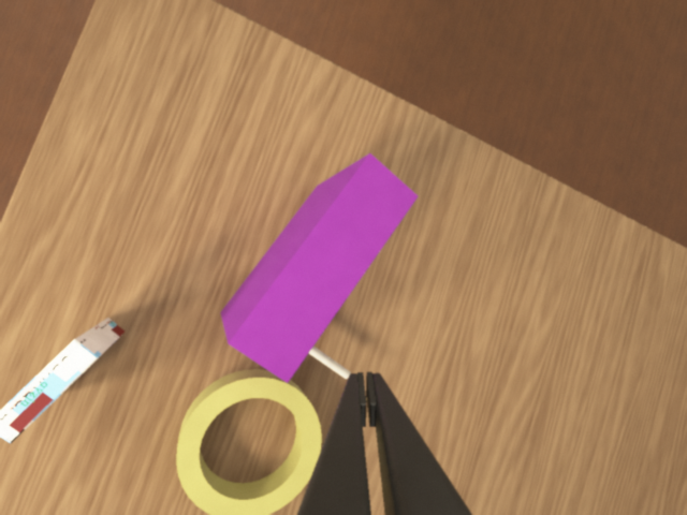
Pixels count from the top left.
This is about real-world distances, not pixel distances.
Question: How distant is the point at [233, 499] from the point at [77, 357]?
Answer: around 6.4 in

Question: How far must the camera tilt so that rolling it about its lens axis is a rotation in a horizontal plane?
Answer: around 18 degrees

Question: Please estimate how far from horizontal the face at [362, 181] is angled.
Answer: around 0 degrees

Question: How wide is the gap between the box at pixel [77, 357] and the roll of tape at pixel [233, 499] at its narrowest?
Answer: around 2.9 in

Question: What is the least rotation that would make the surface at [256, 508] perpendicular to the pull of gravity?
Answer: around 0 degrees

